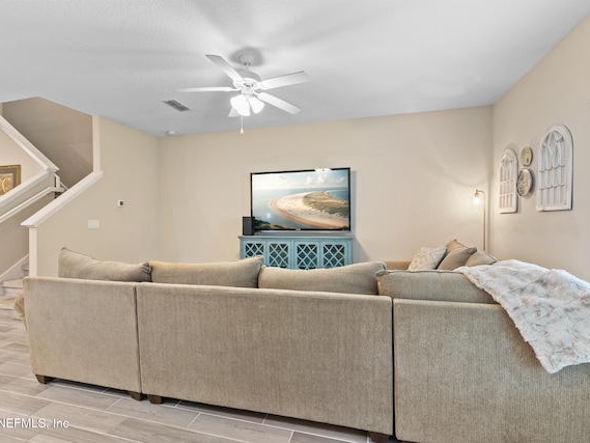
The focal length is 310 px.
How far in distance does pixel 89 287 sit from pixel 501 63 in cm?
386

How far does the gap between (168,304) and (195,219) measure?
360 cm

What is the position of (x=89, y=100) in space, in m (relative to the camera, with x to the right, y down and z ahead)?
(-2.45, -1.44, 3.66)

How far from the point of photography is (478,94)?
3.73m

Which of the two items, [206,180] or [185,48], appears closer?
[185,48]

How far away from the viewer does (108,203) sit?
4.41 meters

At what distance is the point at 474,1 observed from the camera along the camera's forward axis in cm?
207

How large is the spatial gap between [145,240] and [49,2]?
372 centimetres

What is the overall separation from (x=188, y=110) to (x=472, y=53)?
323 centimetres

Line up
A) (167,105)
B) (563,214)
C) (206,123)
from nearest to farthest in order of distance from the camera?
(563,214) → (167,105) → (206,123)

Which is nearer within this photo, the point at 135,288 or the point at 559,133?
the point at 135,288

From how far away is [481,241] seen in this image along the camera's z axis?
13.8 ft

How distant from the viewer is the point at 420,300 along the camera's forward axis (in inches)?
62.7

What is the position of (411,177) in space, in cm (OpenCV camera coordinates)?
(162, -61, 442)

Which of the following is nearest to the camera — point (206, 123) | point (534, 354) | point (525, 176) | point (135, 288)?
point (534, 354)

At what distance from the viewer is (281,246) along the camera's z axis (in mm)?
4527

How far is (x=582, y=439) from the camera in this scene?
1.41 metres

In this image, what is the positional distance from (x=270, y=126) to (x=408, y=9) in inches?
116

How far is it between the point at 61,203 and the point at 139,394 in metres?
2.87

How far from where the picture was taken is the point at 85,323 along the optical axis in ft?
6.52

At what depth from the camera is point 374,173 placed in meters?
4.54

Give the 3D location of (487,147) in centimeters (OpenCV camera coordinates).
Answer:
(251, -96, 415)
